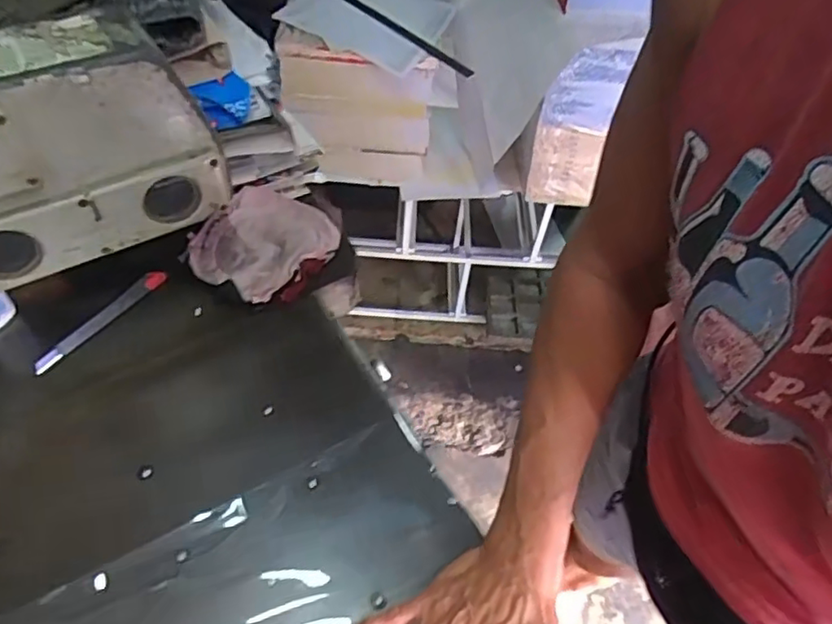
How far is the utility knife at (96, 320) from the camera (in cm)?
61.3
